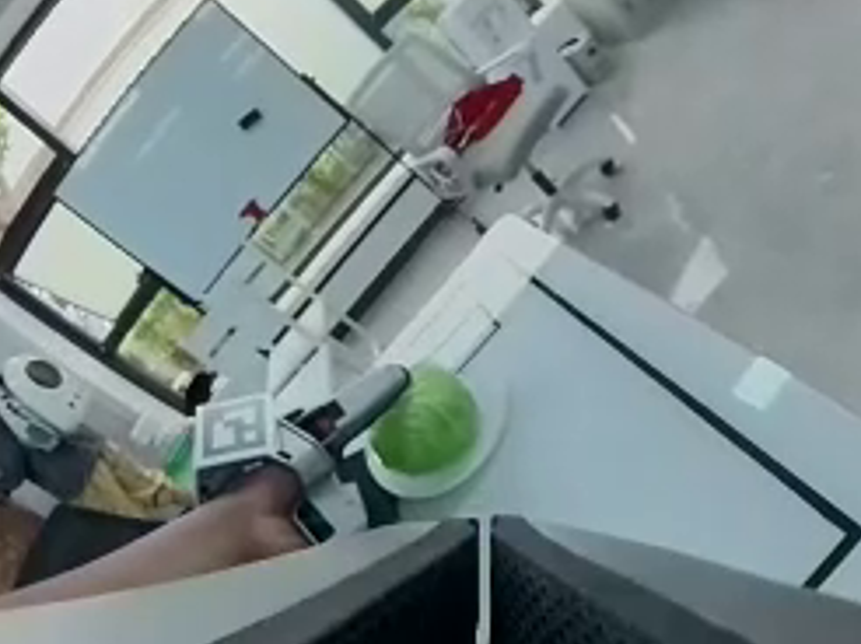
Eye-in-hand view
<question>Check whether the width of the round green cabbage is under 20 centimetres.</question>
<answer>yes</answer>
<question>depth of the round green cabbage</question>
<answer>about 43.8 centimetres</answer>
